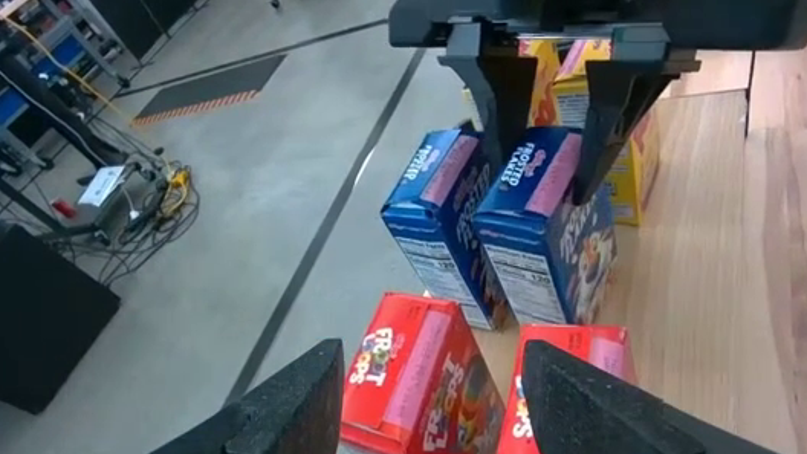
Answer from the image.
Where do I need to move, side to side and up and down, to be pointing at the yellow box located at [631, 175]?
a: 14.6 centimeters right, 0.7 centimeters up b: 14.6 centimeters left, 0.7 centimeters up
a

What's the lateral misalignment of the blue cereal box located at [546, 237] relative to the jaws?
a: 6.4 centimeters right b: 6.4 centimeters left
a

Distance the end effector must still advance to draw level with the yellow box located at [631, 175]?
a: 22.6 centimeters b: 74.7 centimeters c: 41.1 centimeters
a

